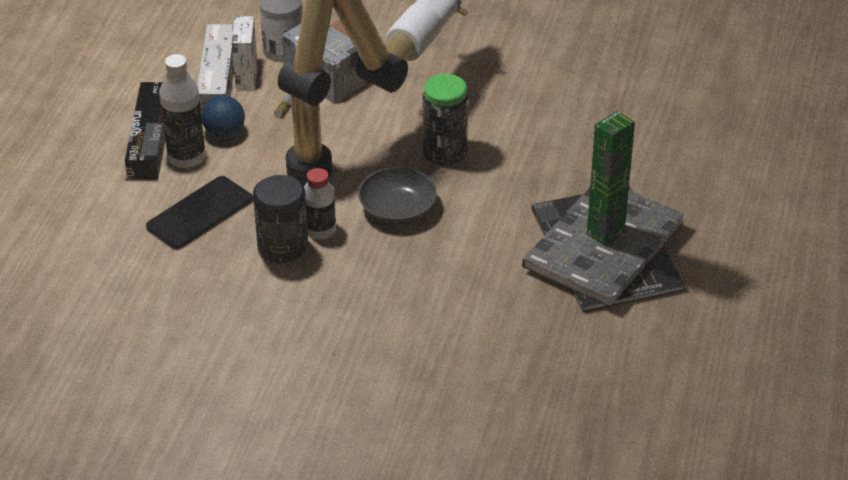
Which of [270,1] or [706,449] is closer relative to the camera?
[706,449]

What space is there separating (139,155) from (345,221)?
1.086 ft

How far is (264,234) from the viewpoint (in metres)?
2.701

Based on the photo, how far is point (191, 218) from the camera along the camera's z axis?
9.161 ft

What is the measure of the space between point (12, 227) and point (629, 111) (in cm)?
96.4

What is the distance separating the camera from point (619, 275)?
2.673 metres

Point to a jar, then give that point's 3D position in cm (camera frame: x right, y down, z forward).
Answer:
(445, 119), at (3.2, -17.9, 282.2)

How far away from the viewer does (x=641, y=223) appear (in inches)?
108.37

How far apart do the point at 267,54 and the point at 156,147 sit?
0.308 m

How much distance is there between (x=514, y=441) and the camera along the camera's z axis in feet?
8.152

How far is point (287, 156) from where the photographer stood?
9.365ft

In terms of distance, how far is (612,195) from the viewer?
8.728ft

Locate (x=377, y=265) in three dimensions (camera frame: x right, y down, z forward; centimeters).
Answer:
(-6.7, 3.7, 272.9)

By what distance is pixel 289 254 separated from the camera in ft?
8.926

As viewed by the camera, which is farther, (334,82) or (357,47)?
(334,82)

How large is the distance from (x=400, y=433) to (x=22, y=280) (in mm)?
614

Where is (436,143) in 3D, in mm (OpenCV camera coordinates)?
(19, -145, 2857)

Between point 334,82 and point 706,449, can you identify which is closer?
point 706,449

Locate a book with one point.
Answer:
(598, 261)
